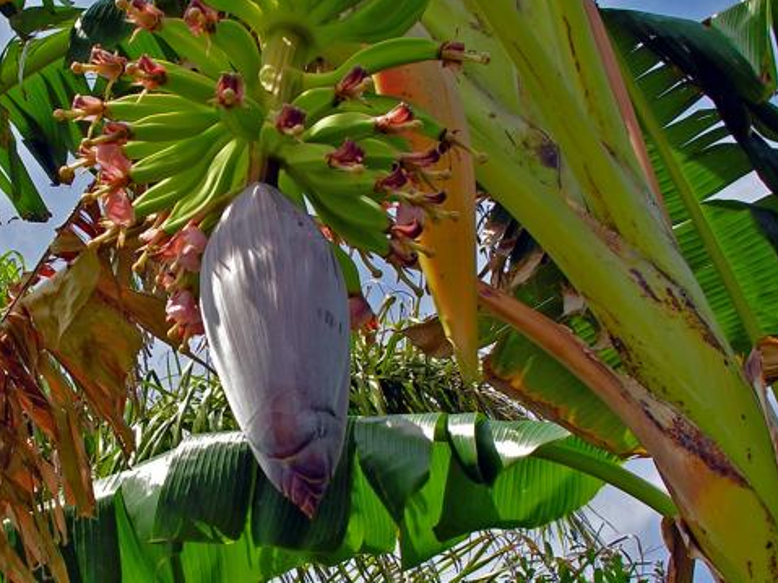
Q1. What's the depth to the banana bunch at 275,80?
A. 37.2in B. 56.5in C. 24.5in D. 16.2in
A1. B

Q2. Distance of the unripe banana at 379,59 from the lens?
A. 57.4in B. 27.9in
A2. A

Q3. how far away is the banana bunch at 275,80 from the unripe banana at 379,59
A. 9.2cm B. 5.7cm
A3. A

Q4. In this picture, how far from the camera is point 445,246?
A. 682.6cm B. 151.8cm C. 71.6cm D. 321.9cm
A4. B

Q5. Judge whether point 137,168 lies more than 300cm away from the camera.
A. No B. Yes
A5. A

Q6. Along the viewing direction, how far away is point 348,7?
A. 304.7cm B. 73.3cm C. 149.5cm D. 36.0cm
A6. C

